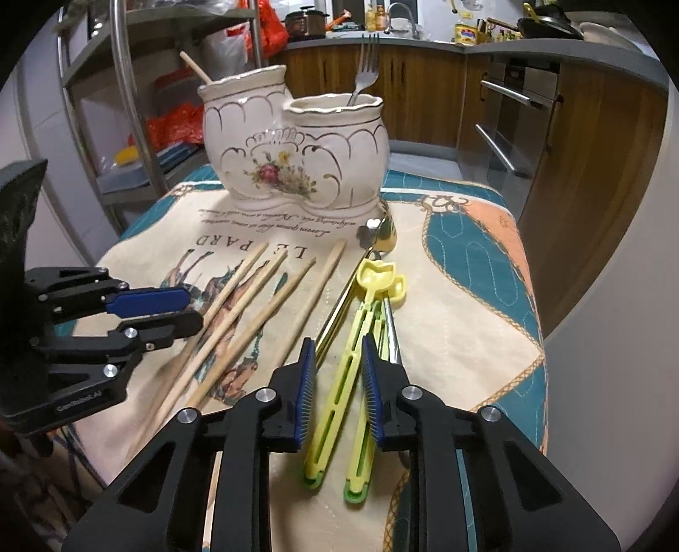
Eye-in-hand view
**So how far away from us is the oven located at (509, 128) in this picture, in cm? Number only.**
60.9

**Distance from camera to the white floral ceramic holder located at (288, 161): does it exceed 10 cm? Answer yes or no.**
yes

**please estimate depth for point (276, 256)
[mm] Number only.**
190

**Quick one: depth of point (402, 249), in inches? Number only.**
7.7

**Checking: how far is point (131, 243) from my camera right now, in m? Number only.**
0.224

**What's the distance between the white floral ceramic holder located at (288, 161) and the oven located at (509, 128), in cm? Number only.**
82.7

